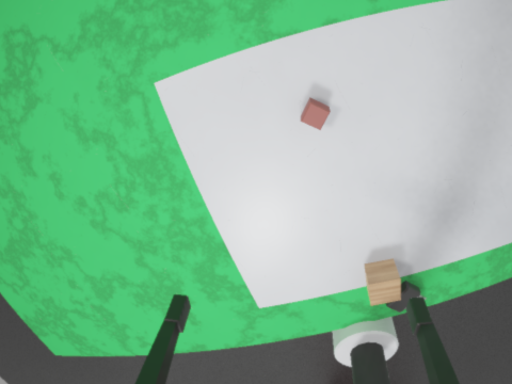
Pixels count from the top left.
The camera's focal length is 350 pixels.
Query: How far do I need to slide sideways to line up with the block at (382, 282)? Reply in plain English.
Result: The left/right displacement of the block at (382, 282) relative to the tool tip is 8.6 centimetres right.
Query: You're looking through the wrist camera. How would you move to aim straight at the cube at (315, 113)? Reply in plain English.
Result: Aligning the claw with the cube at (315, 113) in the tool frame takes 1.3 centimetres right and 3.4 centimetres up.
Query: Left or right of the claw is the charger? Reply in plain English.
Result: In this image, the charger sits on the gripper's right.
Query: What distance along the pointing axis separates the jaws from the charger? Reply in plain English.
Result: The remaining forward travel before the fingers are even with the charger is 17.7 centimetres.
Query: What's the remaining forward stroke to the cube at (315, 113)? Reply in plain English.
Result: The axial distance from the jaws to the cube at (315, 113) is 17.6 centimetres.
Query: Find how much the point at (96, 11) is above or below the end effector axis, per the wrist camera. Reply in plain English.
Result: In the gripper frame, the vertical correction needed to align with the point at (96, 11) is 13.7 centimetres up.
